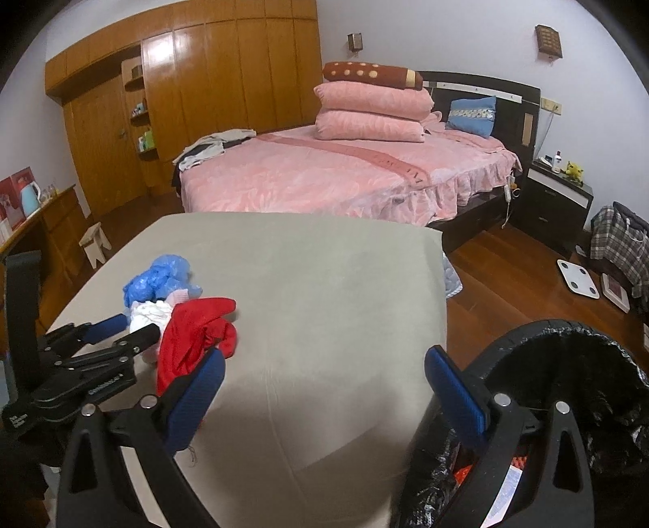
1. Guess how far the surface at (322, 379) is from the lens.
18.8 cm
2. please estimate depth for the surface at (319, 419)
16.1 cm
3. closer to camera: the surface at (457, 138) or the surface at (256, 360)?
the surface at (256, 360)
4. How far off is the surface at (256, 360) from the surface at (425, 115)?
136.9 cm
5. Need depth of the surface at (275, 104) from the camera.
264.1 cm
